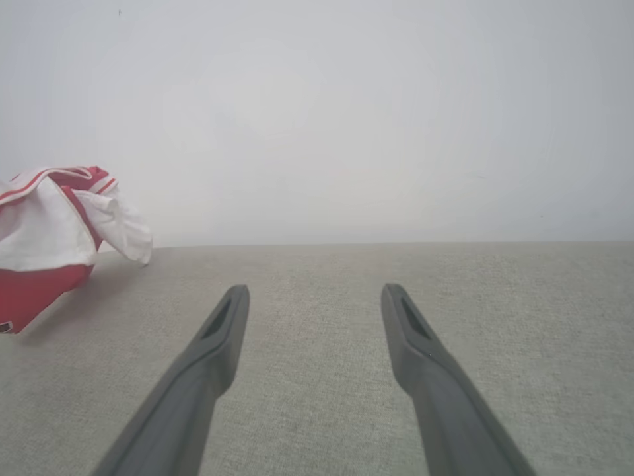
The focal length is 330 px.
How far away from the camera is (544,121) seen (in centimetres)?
42.2

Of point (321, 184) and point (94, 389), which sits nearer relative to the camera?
point (94, 389)

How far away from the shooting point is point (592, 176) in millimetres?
438

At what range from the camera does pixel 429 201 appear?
1.697 feet

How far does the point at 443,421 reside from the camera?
65 mm

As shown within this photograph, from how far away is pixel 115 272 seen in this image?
469 mm

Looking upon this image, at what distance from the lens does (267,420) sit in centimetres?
20.7

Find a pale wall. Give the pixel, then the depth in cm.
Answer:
(315, 119), 50.3 cm

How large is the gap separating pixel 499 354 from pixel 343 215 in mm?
382

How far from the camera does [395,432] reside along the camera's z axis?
0.605 ft

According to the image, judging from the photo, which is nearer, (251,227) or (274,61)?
(274,61)

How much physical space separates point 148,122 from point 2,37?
1.119 feet

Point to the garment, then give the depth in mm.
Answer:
(16, 245), 290 mm

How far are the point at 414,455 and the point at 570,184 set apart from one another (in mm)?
450

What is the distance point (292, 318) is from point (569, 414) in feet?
0.642

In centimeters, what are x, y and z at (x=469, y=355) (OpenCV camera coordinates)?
(10.1, 7.8, 21.7)

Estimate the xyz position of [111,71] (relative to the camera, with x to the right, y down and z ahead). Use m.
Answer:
(-0.361, -0.293, 0.549)

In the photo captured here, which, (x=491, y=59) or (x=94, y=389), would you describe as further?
(x=491, y=59)

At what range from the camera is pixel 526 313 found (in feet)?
0.783
